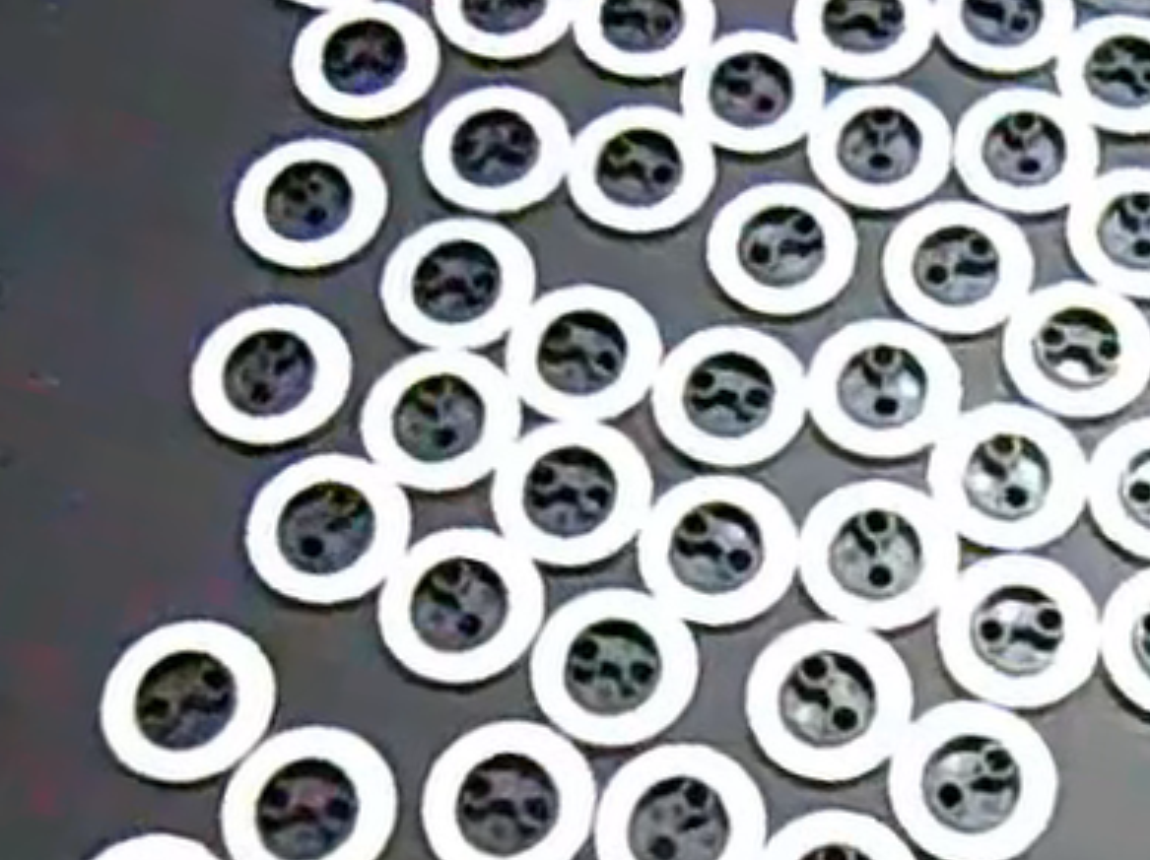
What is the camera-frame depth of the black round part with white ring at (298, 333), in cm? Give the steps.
Opposite edges: (189, 375), (352, 375)
Real size across the line of sight ≈ 3.1 cm
Size in the image = 352 - 189 = 163 px
Focal length ≈ 2000 px
Distance = focal length · real size / size in the image = 2000 · 3.1 / 163 = 38.0 cm
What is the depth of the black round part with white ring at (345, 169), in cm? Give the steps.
Opposite edges: (230, 205), (387, 205)
Real size across the line of sight ≈ 3.1 cm
Size in the image = 387 - 230 = 157 px
Distance = focal length · real size / size in the image = 2000 · 3.1 / 157 = 39.5 cm
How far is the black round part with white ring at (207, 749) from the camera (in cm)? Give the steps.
Opposite edges: (98, 701), (277, 701)
Real size across the line of sight ≈ 3.1 cm
Size in the image = 277 - 98 = 179 px
Distance = focal length · real size / size in the image = 2000 · 3.1 / 179 = 34.6 cm
